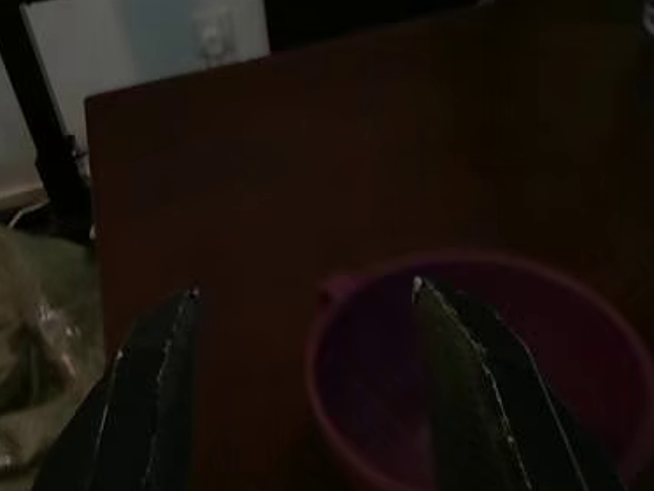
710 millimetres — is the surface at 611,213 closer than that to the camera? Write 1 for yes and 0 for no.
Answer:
1
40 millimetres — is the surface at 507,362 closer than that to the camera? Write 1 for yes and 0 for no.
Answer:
0
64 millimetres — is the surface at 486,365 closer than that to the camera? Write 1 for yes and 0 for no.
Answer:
0
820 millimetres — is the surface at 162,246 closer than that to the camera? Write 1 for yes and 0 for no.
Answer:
1
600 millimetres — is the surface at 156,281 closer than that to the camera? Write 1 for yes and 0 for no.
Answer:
1
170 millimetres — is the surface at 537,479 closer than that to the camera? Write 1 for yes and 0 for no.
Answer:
1
